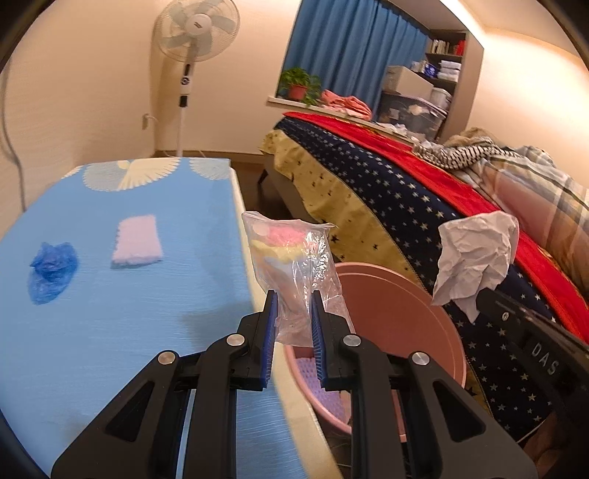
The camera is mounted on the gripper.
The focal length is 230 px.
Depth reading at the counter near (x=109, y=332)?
~0.143 m

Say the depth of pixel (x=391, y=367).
~0.067 m

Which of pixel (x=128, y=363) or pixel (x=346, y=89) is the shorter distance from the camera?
pixel (x=128, y=363)

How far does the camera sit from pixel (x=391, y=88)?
~1.830 m

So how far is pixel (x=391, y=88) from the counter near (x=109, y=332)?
~2.653 m

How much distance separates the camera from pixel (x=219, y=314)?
~0.198 m

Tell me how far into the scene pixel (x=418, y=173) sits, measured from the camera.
~0.362 m

